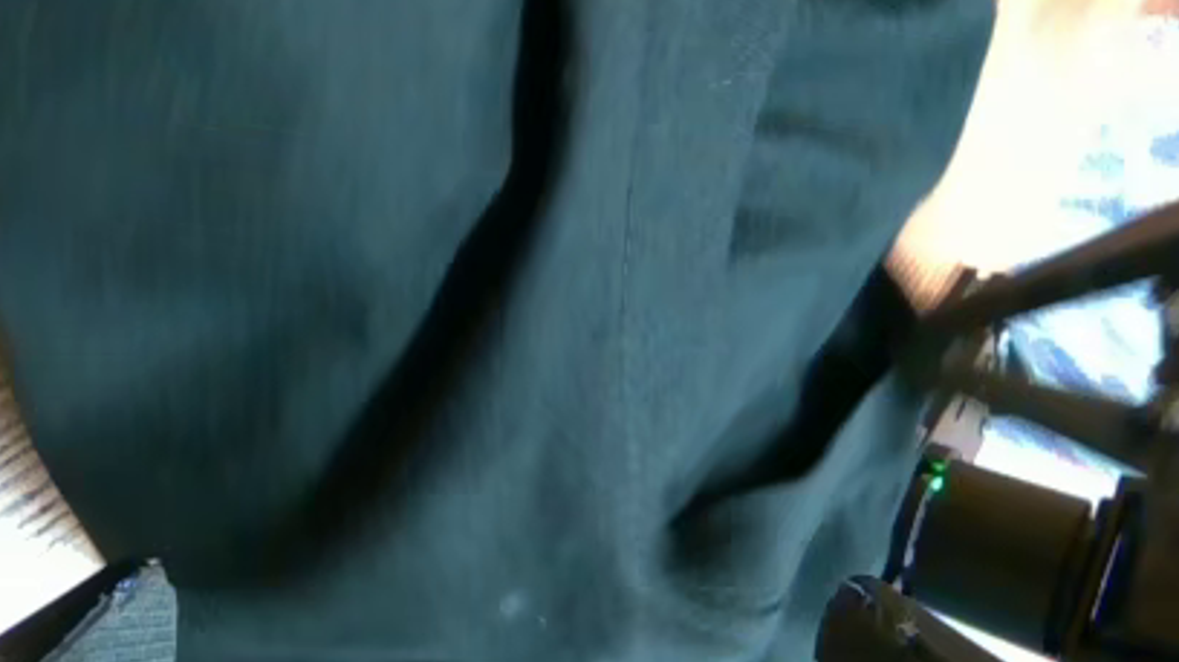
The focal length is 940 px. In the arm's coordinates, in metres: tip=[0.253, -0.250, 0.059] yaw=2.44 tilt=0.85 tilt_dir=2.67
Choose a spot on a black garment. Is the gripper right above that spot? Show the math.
Black garment: pixel (463, 44)
Going straight down, the gripper lands at: (239, 463)
Error right in the image ≈ 0.034 m
Error up in the image ≈ 0.053 m
Image right, in the arm's axes = (cos(yaw), sin(yaw)) = (cos(2.44), sin(2.44)) = (-0.764, 0.645)
Image up, in the arm's axes = (-sin(yaw), cos(yaw)) = (-0.645, -0.764)
Move = error right * image right + error up * image up = 0.034 * (-0.764, 0.645) + 0.053 * (-0.645, -0.764) = (-0.060, -0.019) m
Goal = tip + move = (0.253, -0.250) + (-0.060, -0.019) = (0.193, -0.269) m
Length of the move = sqrt((-0.060)^2 + (-0.019)^2) = 0.063 m
Lined up (within 0.02 m)? 0.063 >= 0.02, so no
